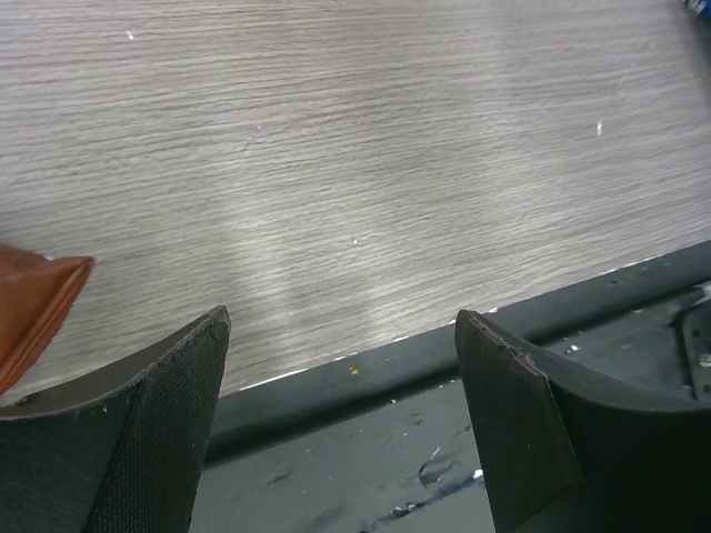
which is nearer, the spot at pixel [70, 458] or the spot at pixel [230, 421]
spot at pixel [70, 458]
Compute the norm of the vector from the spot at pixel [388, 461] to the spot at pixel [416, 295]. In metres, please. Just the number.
0.090
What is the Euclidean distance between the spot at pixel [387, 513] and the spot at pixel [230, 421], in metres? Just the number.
0.097
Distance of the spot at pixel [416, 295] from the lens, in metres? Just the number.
0.243
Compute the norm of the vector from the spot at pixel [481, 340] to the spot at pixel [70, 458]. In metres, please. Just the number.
0.099
